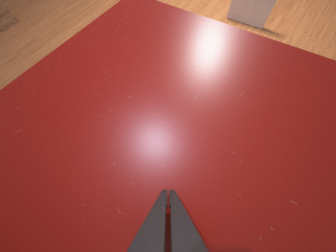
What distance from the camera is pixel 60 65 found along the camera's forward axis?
0.806 ft

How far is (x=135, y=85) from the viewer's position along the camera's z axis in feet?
0.70

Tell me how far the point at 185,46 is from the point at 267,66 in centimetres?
13.0

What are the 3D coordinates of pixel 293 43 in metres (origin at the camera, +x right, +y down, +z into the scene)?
(1.145, -0.753, 1.277)

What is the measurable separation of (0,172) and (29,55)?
204.9cm

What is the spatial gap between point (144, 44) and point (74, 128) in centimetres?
17.9

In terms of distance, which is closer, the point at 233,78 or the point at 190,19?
the point at 233,78

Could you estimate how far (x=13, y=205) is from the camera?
0.526 ft

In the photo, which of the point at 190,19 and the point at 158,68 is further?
the point at 190,19

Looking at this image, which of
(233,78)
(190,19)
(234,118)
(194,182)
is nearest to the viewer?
(194,182)

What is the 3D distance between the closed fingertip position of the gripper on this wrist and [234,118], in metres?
0.12

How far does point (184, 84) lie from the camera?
0.21 meters

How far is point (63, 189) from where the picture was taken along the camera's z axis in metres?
0.16

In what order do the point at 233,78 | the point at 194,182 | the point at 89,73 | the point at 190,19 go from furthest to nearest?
the point at 190,19
the point at 89,73
the point at 233,78
the point at 194,182

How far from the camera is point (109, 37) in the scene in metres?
0.26

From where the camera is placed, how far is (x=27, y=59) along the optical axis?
1510 millimetres

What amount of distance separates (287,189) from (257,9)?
1.76 m

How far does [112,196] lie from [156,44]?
0.24 meters

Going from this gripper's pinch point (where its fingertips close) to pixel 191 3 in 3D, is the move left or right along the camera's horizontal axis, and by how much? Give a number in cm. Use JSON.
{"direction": "right", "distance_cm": 27.6}

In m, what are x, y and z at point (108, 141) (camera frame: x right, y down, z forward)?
(-0.077, 0.020, 0.181)

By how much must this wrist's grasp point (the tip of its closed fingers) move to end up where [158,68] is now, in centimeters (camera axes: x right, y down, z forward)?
(-1.6, -15.5, 8.4)

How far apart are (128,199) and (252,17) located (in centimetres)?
186.3

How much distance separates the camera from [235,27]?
0.24m

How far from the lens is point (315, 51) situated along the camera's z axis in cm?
122.1

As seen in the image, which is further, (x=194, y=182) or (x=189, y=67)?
(x=189, y=67)

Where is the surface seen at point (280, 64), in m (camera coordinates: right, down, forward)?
(0.165, -0.091, 0.206)
